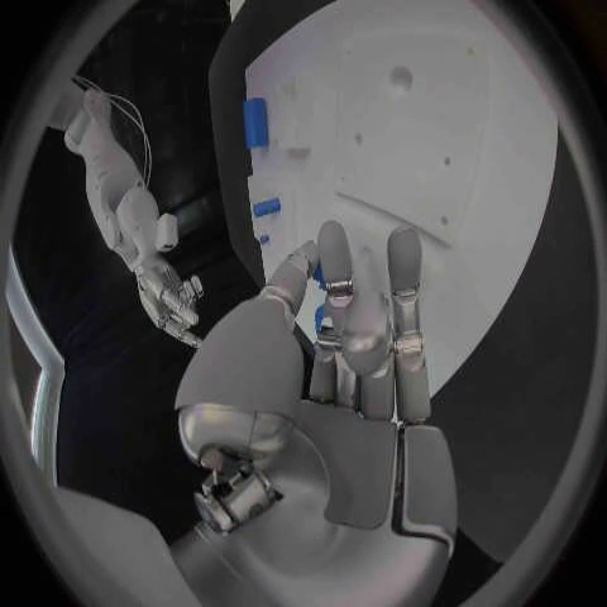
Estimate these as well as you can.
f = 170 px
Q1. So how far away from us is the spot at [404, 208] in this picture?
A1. 3.8 in

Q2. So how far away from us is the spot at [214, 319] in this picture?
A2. 34.4 in

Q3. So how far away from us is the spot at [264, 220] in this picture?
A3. 10.1 in

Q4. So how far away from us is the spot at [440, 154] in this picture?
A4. 2.6 in

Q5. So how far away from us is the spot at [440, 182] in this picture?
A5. 2.8 in

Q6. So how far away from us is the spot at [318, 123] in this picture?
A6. 4.8 in

